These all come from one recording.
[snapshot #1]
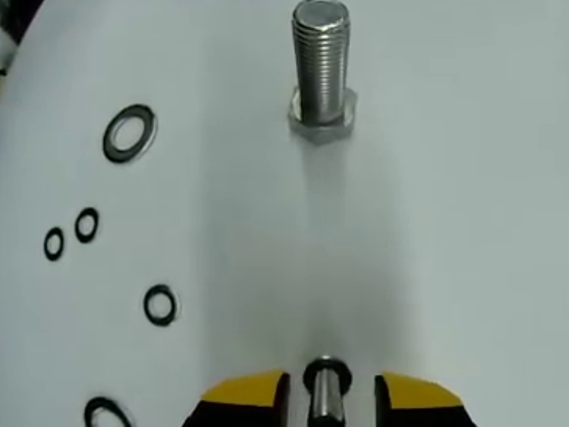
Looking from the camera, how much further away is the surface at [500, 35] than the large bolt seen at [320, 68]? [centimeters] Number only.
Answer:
5.3
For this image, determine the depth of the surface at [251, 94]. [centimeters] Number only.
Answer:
16.1
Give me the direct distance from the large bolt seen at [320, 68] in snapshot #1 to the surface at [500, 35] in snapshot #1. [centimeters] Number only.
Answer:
15.1
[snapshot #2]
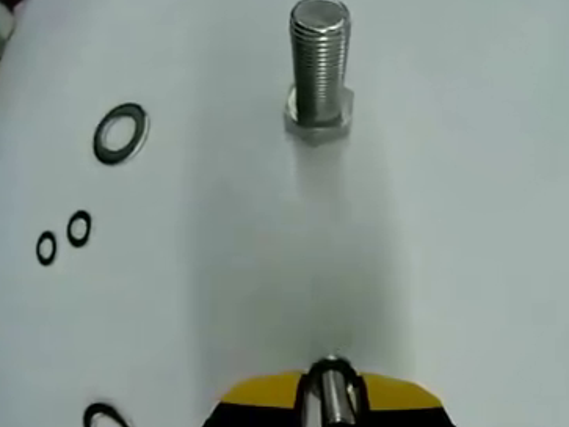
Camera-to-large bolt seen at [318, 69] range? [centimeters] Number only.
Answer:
10.2
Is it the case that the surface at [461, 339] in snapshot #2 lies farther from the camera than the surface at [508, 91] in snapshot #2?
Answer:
No
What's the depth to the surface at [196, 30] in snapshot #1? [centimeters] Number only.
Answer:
18.0
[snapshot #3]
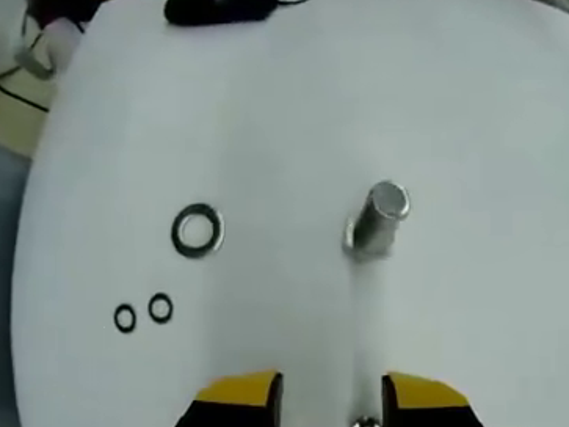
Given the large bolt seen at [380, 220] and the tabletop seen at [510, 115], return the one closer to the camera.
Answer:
large bolt
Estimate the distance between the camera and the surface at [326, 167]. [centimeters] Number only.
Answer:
21.2
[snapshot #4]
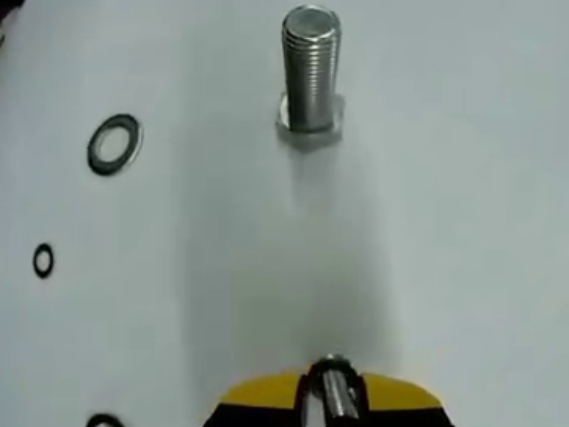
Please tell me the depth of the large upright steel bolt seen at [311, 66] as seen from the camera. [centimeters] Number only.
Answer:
10.1
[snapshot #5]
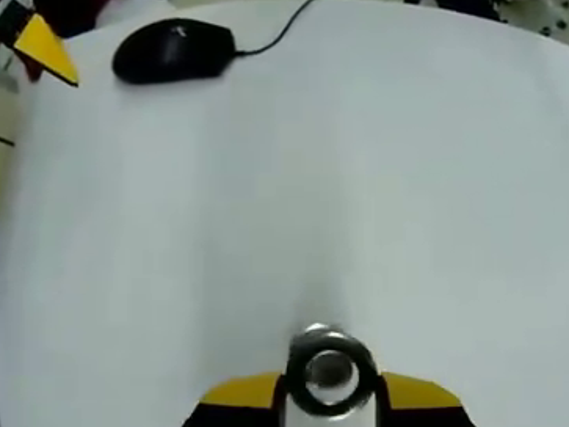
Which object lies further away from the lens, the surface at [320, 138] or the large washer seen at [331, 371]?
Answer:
surface at [320, 138]
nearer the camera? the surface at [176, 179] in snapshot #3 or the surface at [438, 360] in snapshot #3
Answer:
surface at [438, 360] in snapshot #3
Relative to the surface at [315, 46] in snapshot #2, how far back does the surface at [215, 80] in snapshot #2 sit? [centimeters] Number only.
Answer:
6.8
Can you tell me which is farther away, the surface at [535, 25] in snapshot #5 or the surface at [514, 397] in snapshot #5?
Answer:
surface at [535, 25] in snapshot #5
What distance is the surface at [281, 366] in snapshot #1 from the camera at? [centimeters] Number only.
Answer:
12.6
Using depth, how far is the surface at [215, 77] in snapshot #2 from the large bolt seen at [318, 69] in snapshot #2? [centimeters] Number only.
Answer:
7.8
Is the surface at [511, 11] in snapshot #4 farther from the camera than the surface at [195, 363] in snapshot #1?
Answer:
Yes
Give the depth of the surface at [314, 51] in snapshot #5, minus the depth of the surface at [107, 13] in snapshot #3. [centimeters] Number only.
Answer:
-4.5
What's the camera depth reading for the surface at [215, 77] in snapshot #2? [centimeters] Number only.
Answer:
16.0
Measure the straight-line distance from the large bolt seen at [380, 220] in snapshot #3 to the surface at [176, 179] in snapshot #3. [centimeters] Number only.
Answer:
14.1
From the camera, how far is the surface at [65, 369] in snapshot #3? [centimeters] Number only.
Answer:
17.9
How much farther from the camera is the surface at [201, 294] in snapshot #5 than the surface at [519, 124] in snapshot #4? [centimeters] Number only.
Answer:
4.7
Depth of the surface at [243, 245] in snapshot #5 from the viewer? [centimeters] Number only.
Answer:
20.4
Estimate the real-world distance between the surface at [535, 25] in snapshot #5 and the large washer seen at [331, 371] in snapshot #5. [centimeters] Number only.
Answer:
220.4
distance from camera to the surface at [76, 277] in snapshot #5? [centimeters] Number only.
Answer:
20.0
